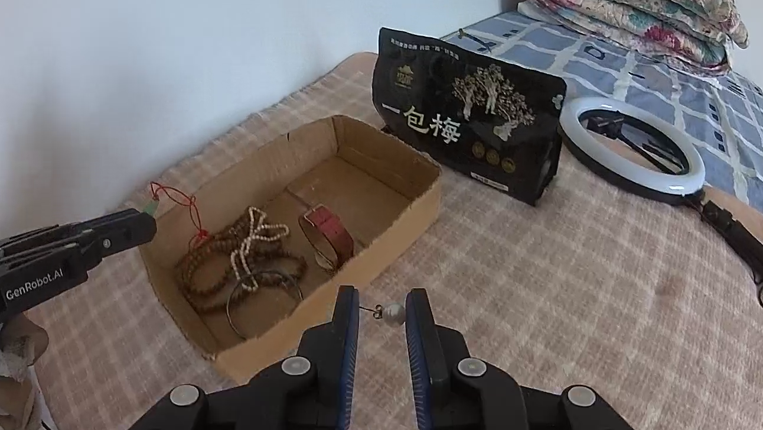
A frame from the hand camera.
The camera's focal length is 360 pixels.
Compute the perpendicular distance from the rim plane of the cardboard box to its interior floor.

5.8 cm

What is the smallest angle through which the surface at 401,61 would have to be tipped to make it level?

76 deg

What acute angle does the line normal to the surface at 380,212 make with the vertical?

1 deg

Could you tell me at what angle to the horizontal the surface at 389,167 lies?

81 deg

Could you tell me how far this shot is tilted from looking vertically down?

43 deg

